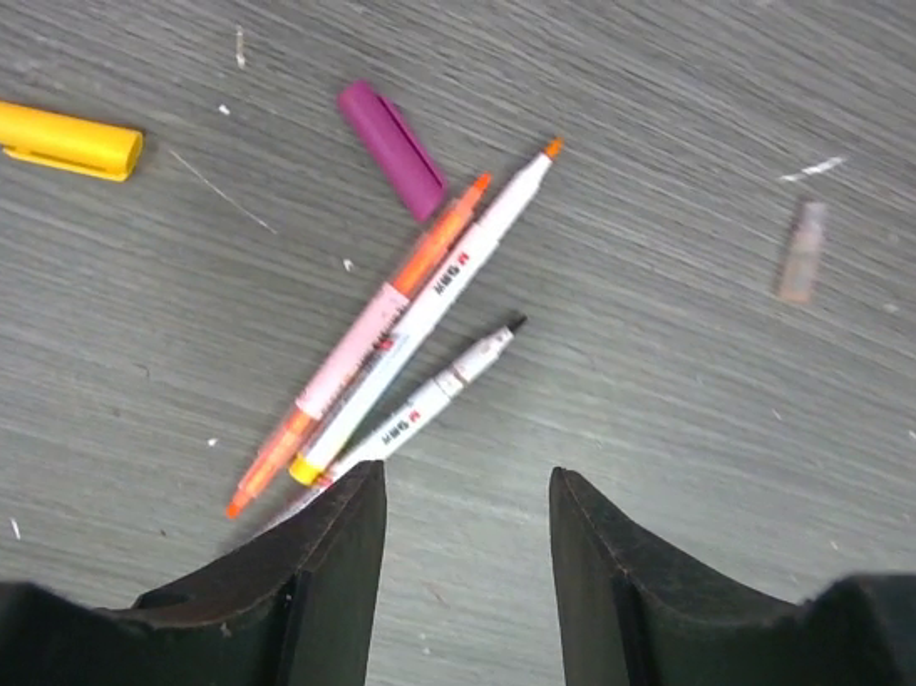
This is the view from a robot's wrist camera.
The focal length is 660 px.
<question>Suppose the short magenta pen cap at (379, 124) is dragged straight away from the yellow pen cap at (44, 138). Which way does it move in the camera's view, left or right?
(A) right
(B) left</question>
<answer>A</answer>
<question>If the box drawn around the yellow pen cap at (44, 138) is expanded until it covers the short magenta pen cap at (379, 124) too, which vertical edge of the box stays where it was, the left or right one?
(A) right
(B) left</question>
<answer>B</answer>
